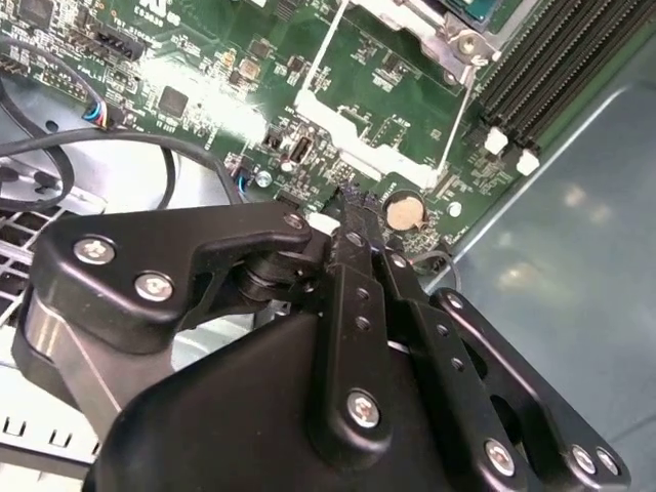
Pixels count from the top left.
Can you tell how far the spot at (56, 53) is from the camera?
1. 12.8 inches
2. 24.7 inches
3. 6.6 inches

3. 6.6 inches

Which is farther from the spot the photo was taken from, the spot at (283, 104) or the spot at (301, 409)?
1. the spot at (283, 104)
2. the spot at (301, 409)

1. the spot at (283, 104)

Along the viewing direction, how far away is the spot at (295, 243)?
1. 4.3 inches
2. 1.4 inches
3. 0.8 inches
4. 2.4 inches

1. 4.3 inches

